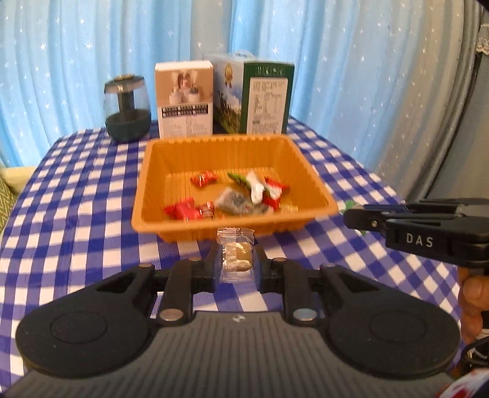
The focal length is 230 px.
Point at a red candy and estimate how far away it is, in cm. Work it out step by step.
Location: (206, 177)
Edges: (193, 184), (215, 173)
Size in pixels = sqrt((215 - 193)^2 + (184 - 173)^2) = 25 px
Real size ≈ 4.5 cm
Depth = focal length * real size / size in pixels = 230 * 4.5 / 25 = 41.4 cm
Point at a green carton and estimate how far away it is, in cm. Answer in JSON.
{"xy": [252, 90], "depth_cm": 43.8}
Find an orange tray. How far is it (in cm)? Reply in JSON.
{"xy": [170, 162], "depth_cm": 40.8}
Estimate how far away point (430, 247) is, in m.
0.093
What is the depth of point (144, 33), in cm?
57.9
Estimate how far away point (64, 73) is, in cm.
59.9
